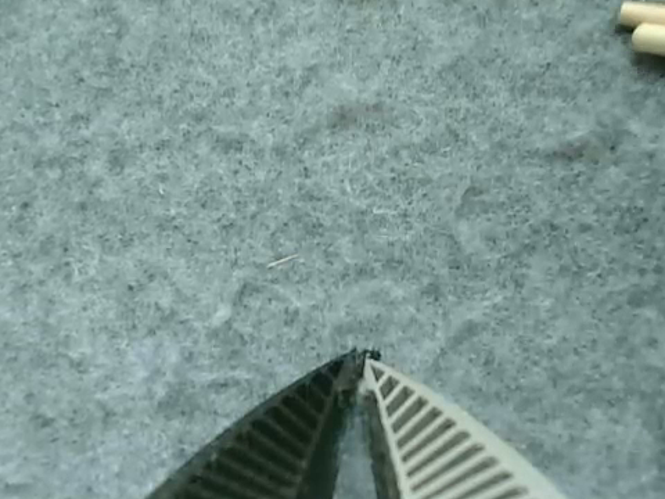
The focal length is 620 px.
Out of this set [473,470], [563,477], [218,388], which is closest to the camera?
[473,470]

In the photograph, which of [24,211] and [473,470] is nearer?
[473,470]

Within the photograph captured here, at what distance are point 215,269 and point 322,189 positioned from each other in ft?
0.103

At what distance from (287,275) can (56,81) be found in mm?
81

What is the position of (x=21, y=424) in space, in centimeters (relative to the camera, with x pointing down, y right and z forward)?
(4.2, -7.5, 15.6)

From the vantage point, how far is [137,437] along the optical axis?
0.148 meters

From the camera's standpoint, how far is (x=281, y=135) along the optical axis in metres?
0.151

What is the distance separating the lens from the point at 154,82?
0.161 m

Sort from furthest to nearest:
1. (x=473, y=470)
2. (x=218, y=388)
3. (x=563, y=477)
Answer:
(x=218, y=388) → (x=563, y=477) → (x=473, y=470)

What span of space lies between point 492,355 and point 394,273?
0.028 metres

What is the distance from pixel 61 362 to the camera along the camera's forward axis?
0.511ft

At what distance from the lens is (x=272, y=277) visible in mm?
146

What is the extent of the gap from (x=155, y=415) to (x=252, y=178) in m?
0.060

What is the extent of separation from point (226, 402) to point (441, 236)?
2.44 inches

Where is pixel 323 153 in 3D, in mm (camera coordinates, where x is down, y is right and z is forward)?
(-23, -2, 148)

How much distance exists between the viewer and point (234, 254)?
0.149 metres

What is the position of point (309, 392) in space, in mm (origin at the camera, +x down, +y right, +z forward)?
(26, -4, 113)

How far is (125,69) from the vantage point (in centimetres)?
16.4

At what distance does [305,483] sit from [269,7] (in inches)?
4.49

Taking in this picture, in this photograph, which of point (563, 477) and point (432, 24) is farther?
point (432, 24)

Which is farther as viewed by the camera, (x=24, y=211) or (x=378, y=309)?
(x=24, y=211)

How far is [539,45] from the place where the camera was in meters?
0.140

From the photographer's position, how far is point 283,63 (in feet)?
0.504
